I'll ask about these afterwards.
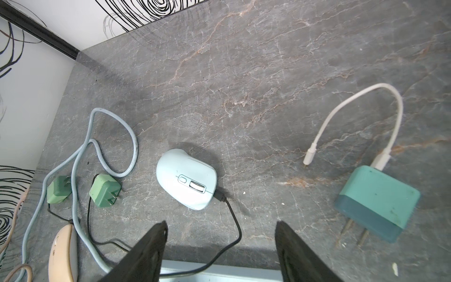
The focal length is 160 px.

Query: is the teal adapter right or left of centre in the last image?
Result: Right.
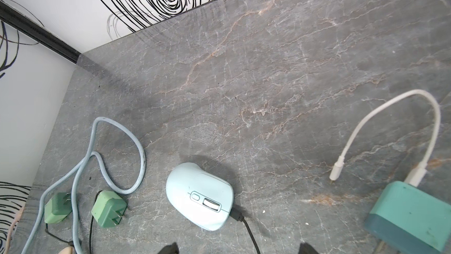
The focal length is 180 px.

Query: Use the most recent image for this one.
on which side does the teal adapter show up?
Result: Right.
